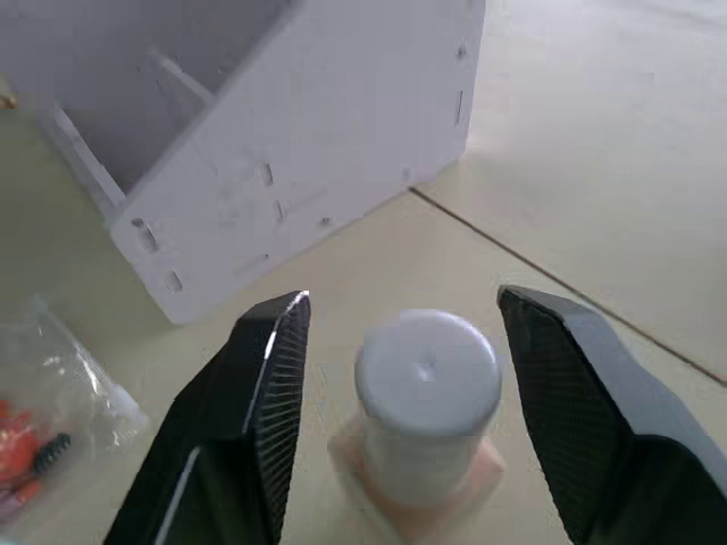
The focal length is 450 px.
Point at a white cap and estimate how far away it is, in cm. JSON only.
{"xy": [427, 369], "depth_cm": 8.8}
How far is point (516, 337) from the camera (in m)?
0.100
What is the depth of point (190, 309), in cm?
20.6
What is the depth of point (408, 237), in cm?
24.4
